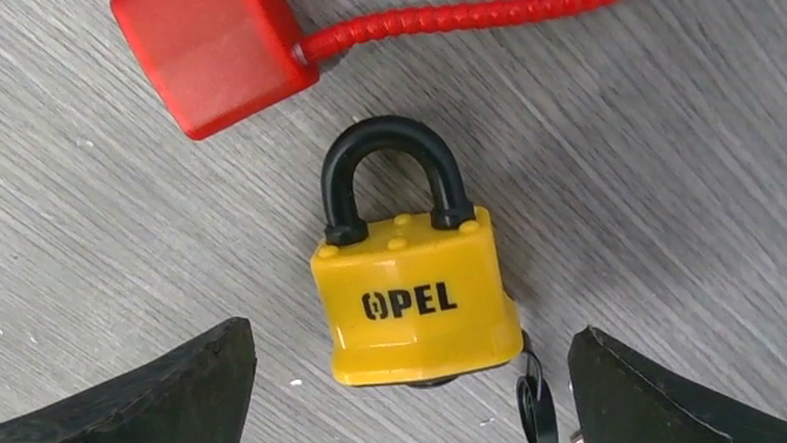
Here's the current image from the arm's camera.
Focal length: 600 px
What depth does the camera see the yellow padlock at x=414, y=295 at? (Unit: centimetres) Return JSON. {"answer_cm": 14}
